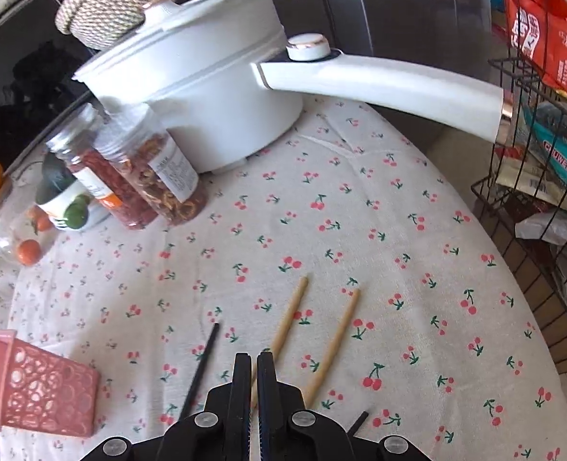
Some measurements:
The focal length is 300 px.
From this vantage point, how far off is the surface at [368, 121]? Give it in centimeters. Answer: 31.5 cm
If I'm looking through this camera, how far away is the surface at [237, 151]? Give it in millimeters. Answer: 297 mm
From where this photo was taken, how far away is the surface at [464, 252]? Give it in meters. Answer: 0.195 m
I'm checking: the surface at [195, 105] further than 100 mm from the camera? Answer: yes
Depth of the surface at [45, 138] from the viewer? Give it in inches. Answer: 15.9 in
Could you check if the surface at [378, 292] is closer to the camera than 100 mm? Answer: no
